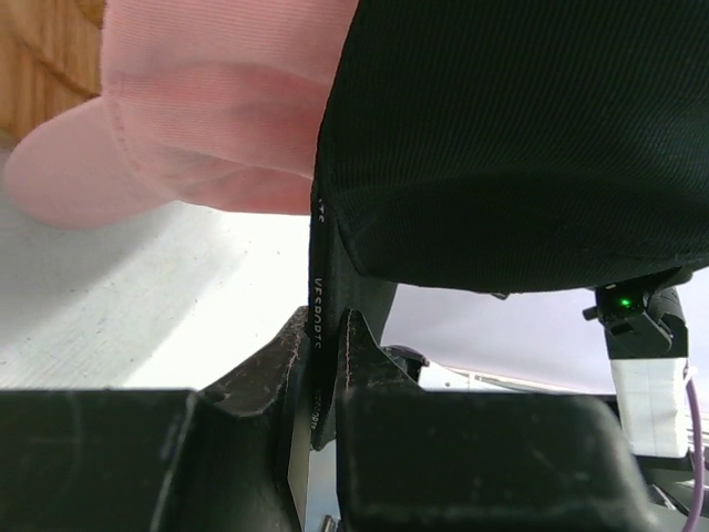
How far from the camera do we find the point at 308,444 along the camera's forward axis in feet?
0.333

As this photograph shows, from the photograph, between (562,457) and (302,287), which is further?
(302,287)

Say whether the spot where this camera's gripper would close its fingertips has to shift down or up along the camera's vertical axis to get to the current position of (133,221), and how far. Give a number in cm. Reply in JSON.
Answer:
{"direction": "up", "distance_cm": 4.7}

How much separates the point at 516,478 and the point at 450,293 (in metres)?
0.829

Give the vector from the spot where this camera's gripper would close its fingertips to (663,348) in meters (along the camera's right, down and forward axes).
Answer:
(0.266, 0.048, 0.204)

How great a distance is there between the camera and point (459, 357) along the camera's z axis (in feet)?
2.930

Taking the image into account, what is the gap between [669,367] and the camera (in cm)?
37.8

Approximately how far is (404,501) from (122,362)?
28.1cm

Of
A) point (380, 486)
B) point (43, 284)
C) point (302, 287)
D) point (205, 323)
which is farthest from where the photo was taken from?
point (302, 287)

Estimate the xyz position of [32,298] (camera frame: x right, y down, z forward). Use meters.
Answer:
(-0.151, 0.014, 0.207)

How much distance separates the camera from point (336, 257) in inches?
4.55

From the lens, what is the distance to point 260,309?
1.443 ft

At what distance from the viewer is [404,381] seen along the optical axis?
0.282 ft

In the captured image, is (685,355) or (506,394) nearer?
(506,394)

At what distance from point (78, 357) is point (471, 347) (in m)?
0.759

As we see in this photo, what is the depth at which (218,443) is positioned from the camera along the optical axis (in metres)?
0.044

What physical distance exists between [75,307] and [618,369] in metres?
0.437

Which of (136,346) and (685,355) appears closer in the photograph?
(136,346)

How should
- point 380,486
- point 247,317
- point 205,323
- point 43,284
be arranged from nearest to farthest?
1. point 380,486
2. point 43,284
3. point 205,323
4. point 247,317

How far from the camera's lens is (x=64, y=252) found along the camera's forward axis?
0.725 ft

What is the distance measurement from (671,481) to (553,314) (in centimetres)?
35.8

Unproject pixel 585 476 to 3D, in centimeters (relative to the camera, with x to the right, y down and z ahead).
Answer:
(1.7, 1.5, 3.1)

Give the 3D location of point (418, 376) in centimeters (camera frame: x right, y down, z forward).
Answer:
(9.2, 13.5, 55.5)

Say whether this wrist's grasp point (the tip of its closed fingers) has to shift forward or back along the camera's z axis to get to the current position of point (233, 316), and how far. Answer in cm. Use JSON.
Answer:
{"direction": "forward", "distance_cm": 24.0}

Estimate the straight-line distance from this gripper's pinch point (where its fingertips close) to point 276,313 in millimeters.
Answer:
336

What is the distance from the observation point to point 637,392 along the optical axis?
1.366ft

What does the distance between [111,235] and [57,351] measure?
6.9 centimetres
